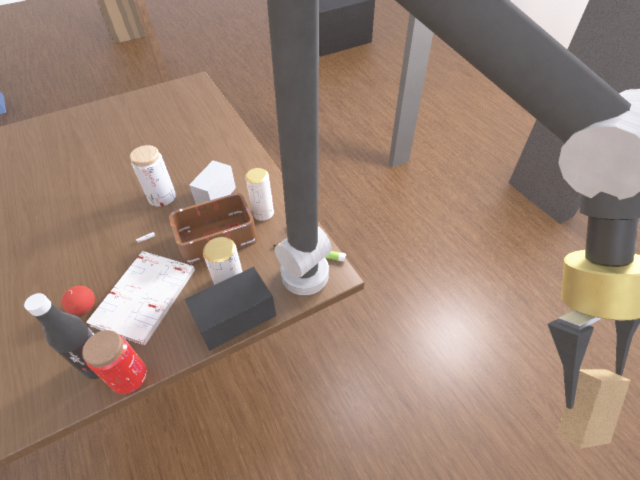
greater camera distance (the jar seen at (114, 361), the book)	the book
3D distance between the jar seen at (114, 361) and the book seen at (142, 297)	218 millimeters
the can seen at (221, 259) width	60 millimeters
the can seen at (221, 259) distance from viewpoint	831 millimeters
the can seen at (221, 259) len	86 millimeters
